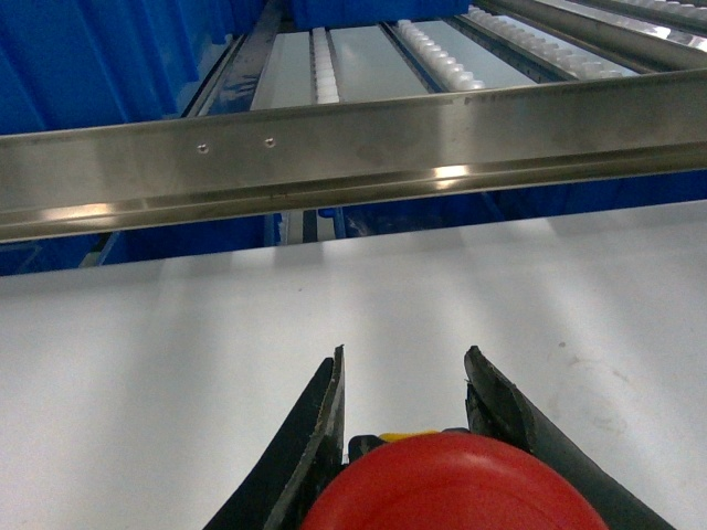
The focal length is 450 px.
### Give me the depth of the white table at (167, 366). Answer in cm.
40.5cm

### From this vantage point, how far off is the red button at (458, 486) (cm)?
5.8cm

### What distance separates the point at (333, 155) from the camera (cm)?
38.6cm

